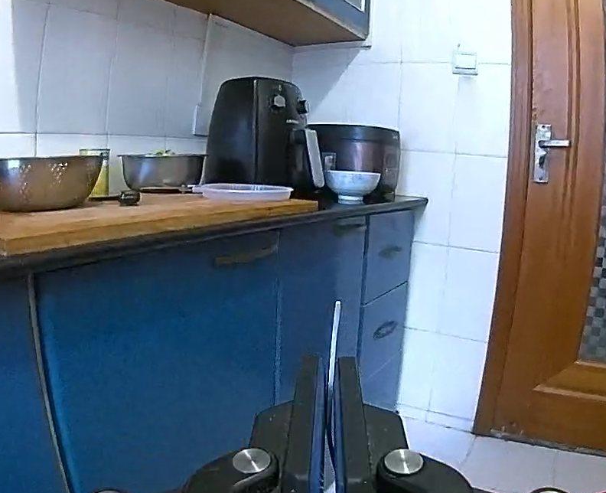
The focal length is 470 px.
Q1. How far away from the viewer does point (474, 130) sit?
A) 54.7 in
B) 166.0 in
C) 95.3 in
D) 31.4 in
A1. A

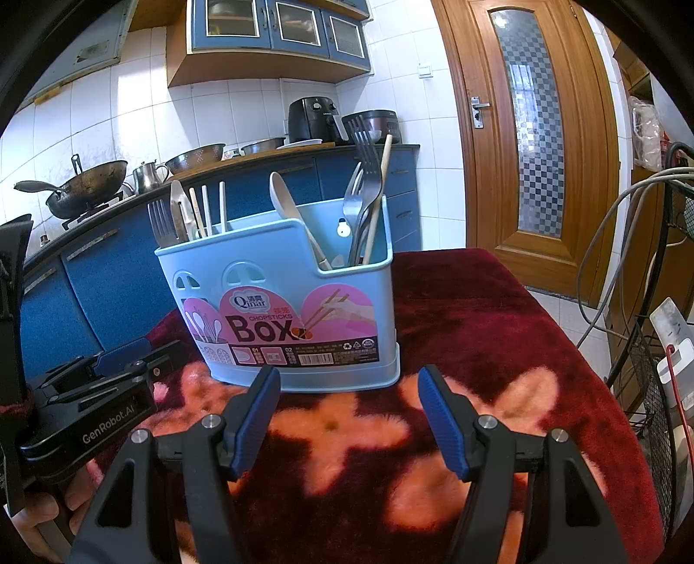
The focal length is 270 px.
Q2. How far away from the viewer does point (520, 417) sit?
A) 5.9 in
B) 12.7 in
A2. A

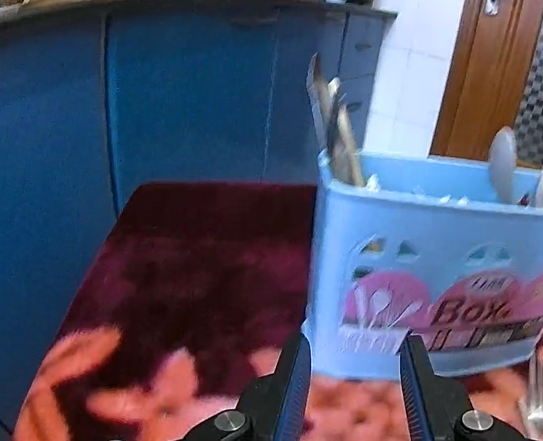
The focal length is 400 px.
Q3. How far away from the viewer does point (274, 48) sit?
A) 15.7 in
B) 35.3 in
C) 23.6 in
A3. B

